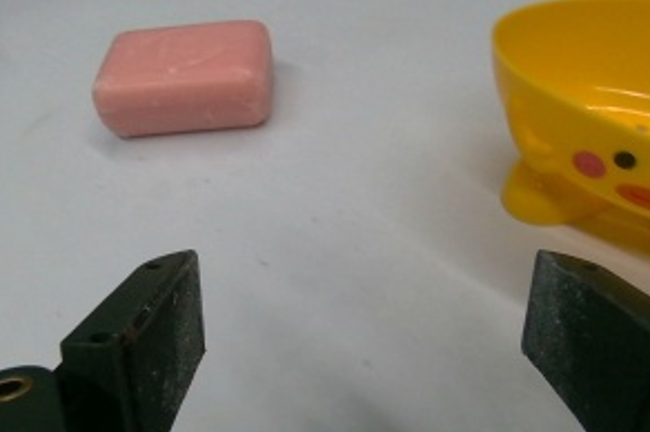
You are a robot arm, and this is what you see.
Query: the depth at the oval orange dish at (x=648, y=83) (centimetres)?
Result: 16.8 centimetres
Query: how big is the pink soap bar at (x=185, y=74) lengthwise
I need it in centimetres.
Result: 7.6 centimetres
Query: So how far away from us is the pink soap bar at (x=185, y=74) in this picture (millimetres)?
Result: 207 millimetres
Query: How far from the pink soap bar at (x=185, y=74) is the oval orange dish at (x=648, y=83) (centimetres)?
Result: 17.8 centimetres
